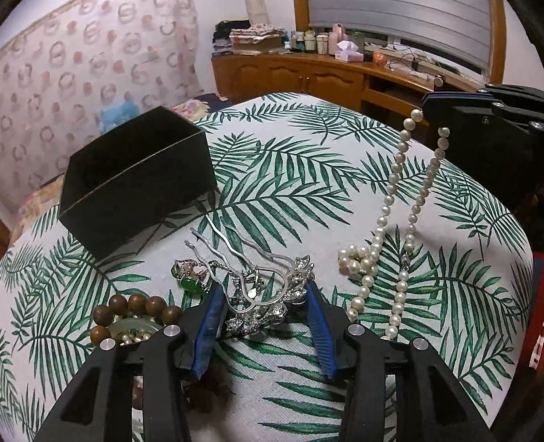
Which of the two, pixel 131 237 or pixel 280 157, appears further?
pixel 280 157

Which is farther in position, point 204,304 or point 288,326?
point 288,326

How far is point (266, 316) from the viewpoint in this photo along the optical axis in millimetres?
110

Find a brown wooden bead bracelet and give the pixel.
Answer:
(134, 312)

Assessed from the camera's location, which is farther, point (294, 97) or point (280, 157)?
point (294, 97)

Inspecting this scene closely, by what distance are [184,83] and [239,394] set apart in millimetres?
2178

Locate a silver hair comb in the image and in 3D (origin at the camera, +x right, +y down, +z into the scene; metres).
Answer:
(261, 304), at (-0.005, 0.045, 0.116)

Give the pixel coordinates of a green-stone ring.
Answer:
[191,281]

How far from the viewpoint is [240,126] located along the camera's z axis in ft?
0.91

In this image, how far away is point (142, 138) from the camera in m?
0.22

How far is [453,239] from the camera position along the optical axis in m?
0.14

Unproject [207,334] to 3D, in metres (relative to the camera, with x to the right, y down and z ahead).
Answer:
(-0.025, 0.045, 0.078)

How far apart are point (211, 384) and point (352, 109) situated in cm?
128.8

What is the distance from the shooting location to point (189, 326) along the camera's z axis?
7.9 cm

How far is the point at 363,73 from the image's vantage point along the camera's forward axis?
2.900ft

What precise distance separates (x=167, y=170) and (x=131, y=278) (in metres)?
0.08

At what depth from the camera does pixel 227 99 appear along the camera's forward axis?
189.6 centimetres

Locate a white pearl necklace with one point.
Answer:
(388, 200)

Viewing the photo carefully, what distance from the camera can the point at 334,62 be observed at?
3.135 feet

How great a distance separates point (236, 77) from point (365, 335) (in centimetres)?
202.5

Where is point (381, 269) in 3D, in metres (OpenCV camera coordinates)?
(0.073, 0.032, 0.134)
